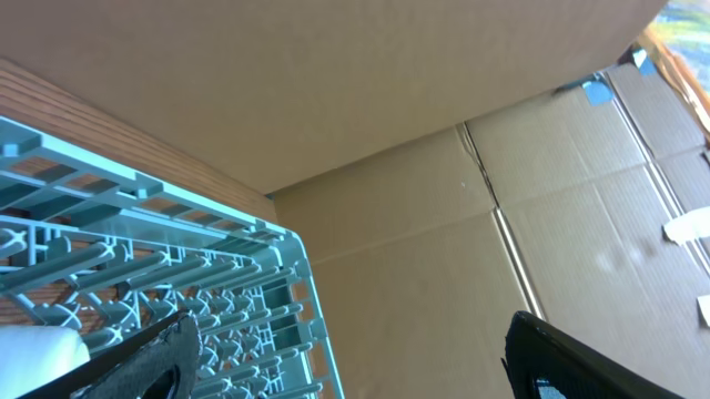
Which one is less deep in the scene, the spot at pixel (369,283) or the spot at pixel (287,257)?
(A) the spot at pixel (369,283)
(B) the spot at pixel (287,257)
(B)
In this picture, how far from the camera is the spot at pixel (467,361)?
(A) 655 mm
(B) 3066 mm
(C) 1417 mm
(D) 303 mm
(A)
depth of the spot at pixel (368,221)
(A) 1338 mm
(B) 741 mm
(B)
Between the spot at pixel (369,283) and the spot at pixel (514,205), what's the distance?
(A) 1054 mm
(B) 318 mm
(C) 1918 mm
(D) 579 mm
(B)
